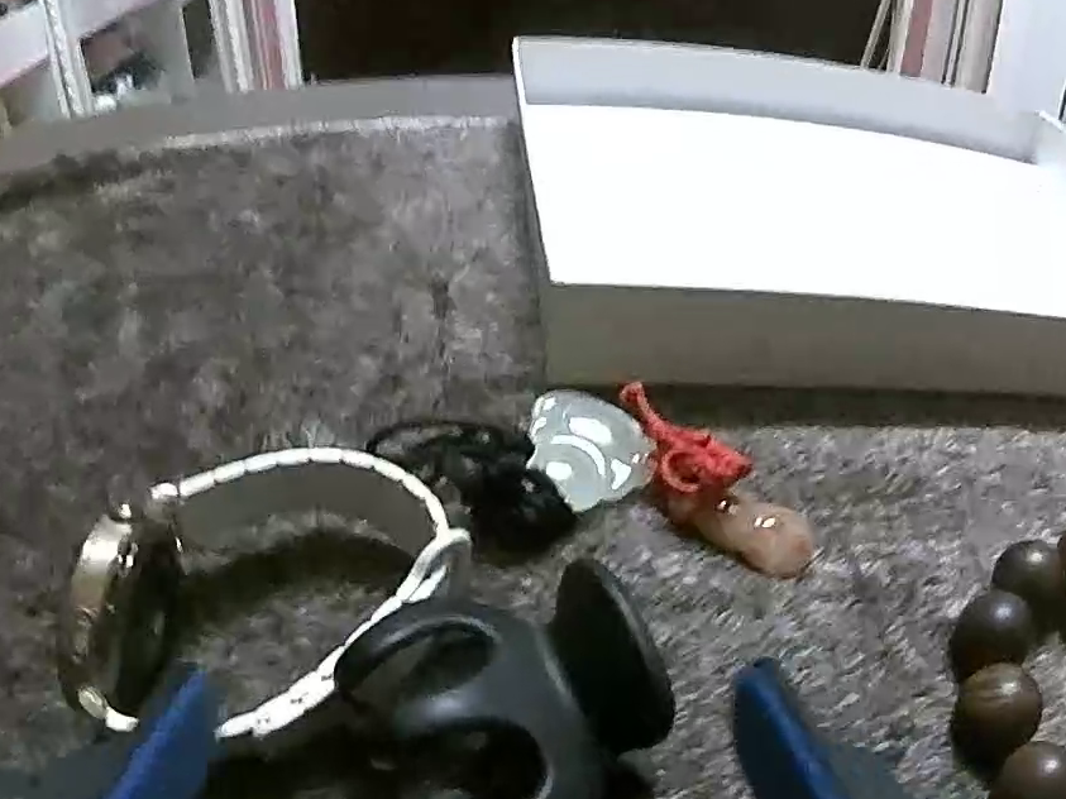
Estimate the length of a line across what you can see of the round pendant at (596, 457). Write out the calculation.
Physical size ≈ 3.2 cm
Opposite edges: (539, 397), (630, 493)
Apparent size = √((630 - 539)² + (493 - 397)²) = 132 px
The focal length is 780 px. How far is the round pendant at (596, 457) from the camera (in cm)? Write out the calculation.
Depth = focal length × physical size / apparent size = 780 × 3.2 / 132 = 18.9 cm
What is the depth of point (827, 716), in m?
0.14
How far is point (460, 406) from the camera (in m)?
0.20
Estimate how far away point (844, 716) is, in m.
0.14
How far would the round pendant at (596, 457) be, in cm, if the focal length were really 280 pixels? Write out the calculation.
Depth = focal length × physical size / apparent size = 280 × 3.2 / 132 = 6.8 cm
